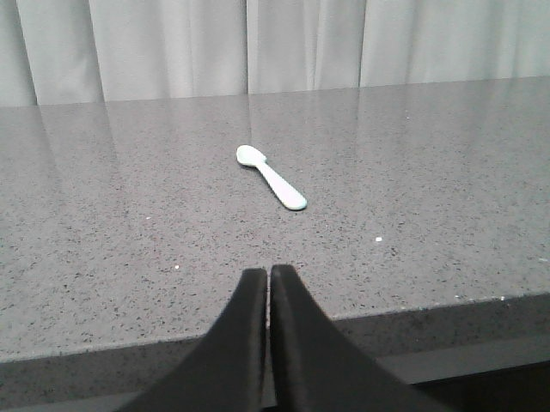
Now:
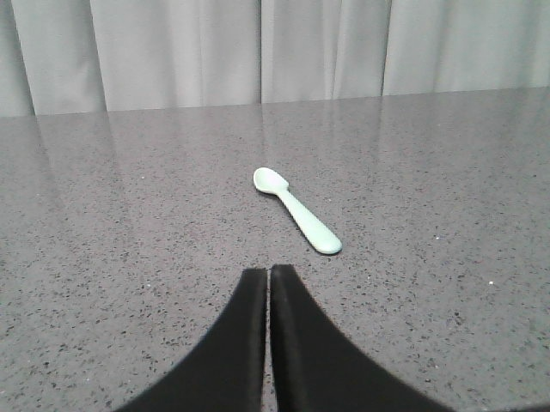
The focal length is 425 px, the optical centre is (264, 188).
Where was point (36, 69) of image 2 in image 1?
[39, 62]
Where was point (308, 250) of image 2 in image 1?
[279, 207]
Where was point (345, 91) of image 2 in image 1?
[325, 83]
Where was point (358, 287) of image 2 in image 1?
[317, 232]
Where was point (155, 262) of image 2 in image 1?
[151, 217]
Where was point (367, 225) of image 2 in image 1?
[331, 189]
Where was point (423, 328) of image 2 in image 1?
[364, 258]
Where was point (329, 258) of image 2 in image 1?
[296, 213]
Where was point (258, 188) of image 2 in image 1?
[240, 162]
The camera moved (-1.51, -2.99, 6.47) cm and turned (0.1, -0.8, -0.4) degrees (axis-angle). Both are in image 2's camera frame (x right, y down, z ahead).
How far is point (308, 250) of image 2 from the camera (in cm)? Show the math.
Match in image 1: (279, 207)
Lens distortion: small
With the camera's turn undone = (279, 207) rotated by (-0.1, 0.8, 0.4) degrees = (285, 208)
Shift in y = 208 - 250 = -42 px
Pixels from centre = 208 - 188 = 20 px
Depth = (focal length × move down - pixels from centre × move ahead) / shift = (425 × (-2.99) - 20 × 6.47) / (-42) = (-1270.75 - 129.4) / (-42) = -1400.15 / (-42) = 33.3 cm
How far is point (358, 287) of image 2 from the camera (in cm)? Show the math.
Match in image 1: (317, 232)
Lens distortion: small
With the camera's turn undone = (317, 232) rotated by (-0.1, 0.8, 0.4) degrees = (323, 233)
Shift in y = 233 - 287 = -54 px
Pixels from centre = 233 - 188 = 45 px
Depth = (focal length × move down - pixels from centre × move ahead) / shift = (425 × (-2.99) - 45 × 6.47) / (-54) = (-1270.75 - 291.15) / (-54) = -1561.9 / (-54) = 28.9 cm
